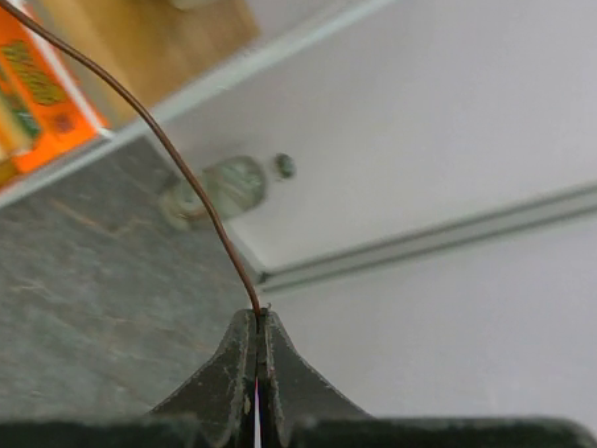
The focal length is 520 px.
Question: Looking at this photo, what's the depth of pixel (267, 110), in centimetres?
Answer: 61.2 centimetres.

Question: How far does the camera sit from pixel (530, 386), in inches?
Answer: 18.3 inches.

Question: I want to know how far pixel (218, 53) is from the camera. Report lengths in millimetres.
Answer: 337 millimetres.

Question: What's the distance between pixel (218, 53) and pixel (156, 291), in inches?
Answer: 12.5 inches.

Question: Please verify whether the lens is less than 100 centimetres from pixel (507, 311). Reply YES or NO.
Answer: YES.

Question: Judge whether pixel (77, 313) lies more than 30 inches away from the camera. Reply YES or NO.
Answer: NO.

